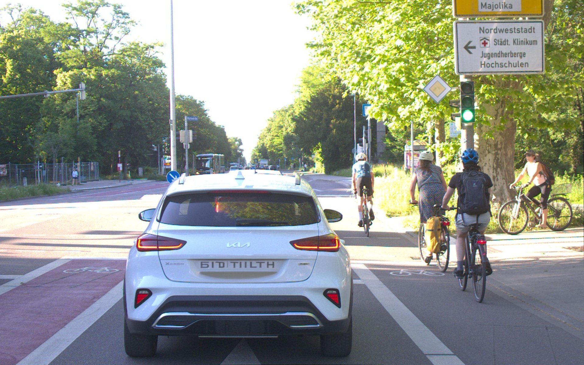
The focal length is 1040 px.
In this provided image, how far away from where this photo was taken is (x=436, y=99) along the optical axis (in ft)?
69.2

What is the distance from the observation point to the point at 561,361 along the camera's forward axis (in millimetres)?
8540

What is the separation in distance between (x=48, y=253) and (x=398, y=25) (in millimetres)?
8440

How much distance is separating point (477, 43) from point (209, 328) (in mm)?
13879

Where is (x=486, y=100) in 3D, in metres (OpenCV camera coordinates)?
(4.51, -1.77, 23.88)

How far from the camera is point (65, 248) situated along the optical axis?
19.4 metres

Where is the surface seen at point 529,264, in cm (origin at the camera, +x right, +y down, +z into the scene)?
(367, 131, 1595)

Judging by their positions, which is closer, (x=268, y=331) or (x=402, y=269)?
(x=268, y=331)

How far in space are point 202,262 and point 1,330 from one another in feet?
10.6

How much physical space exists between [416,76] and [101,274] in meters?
9.34

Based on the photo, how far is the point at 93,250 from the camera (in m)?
18.8

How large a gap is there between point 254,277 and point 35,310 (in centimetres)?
449

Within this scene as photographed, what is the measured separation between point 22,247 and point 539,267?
9.74 metres

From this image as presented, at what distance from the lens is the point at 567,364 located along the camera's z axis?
837cm

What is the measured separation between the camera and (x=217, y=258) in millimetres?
7511

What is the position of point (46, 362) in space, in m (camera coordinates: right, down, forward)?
(-1.93, 1.45, 8.26)

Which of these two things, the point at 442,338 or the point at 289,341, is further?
the point at 442,338

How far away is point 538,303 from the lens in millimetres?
12038

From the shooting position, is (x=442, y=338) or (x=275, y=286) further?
(x=442, y=338)

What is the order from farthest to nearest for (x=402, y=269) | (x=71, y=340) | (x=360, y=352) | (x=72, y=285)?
(x=402, y=269), (x=72, y=285), (x=71, y=340), (x=360, y=352)

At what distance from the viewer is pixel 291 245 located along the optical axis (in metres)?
7.59

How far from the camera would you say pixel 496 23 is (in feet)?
66.7

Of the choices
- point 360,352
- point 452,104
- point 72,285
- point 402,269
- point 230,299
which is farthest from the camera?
point 452,104
